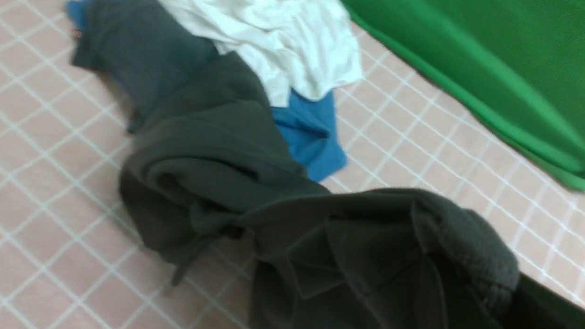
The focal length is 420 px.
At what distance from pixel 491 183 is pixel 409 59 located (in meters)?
0.20

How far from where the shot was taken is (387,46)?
600 mm

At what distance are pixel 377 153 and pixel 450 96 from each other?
15.6 centimetres

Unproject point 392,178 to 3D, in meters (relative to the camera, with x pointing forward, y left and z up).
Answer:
(0.511, -0.120, -0.017)

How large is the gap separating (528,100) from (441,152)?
12.6 centimetres

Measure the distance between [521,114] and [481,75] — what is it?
74 mm

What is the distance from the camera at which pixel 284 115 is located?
1.618 ft

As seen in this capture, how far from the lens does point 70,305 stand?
36.0cm

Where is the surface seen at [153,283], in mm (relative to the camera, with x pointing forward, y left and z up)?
(376, 122, -105)

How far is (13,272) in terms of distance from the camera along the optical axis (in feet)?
1.20

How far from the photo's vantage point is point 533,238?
520mm

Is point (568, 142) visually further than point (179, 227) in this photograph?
Yes

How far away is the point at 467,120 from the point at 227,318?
408 millimetres

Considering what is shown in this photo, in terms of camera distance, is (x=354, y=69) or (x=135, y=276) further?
(x=354, y=69)

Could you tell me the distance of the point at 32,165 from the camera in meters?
0.41

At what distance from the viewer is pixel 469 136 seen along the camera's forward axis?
564 millimetres

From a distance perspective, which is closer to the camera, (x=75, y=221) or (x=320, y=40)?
(x=75, y=221)

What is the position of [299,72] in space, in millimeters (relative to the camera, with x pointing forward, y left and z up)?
(530, -9, 114)

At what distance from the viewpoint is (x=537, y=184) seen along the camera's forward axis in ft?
1.81

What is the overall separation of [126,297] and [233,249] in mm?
99

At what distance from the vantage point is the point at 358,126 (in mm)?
540
